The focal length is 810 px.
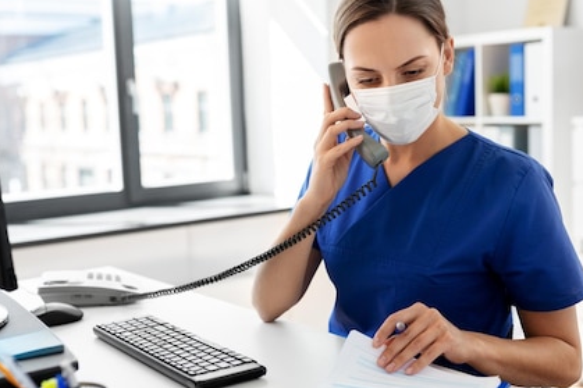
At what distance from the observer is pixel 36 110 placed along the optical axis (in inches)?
123

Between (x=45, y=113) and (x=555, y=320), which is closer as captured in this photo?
(x=555, y=320)

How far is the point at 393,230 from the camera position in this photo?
1.44 m

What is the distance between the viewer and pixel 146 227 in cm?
286

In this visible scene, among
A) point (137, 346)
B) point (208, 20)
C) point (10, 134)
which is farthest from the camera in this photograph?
point (208, 20)

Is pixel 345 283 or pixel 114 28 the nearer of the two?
pixel 345 283

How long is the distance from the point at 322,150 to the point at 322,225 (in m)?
0.14

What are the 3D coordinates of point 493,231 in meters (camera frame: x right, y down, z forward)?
(0.33, 0.06, 1.35)

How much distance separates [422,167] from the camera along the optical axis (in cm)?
146

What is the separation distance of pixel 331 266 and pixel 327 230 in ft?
0.24

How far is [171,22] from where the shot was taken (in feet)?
11.4

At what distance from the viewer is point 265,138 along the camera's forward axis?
3.61 meters

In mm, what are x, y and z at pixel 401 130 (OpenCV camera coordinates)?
(194, -113, 1455)

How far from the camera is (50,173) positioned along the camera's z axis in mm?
3190

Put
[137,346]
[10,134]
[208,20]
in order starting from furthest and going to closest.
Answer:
[208,20], [10,134], [137,346]

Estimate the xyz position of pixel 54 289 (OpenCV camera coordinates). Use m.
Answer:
(-0.48, 0.20, 1.64)

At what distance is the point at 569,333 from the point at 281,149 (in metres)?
2.30

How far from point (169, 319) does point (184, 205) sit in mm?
1917

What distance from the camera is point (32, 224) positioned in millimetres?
2960

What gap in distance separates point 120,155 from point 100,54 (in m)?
0.41

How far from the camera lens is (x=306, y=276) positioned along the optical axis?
1569 mm

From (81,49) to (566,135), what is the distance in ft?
6.50

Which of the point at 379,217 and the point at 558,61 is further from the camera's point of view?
the point at 558,61
